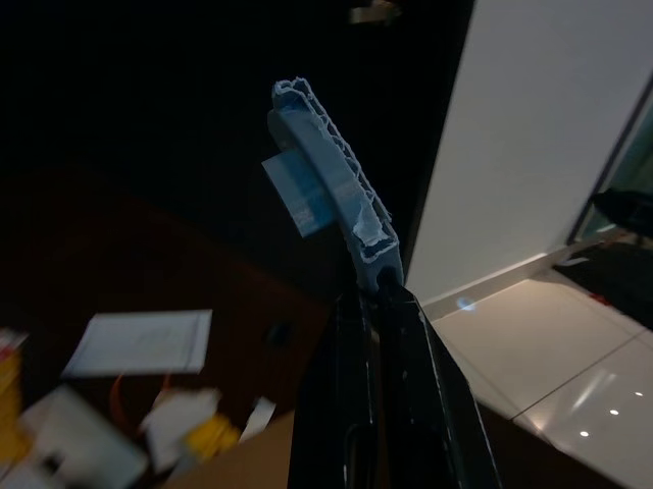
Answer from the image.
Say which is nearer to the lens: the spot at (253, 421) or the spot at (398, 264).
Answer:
Should be the spot at (398, 264).
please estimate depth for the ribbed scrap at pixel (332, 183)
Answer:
107 mm, roughly.
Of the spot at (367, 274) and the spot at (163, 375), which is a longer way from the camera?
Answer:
The spot at (163, 375) is the more distant one.
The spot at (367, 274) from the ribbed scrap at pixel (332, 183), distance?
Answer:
Close to 25 mm.
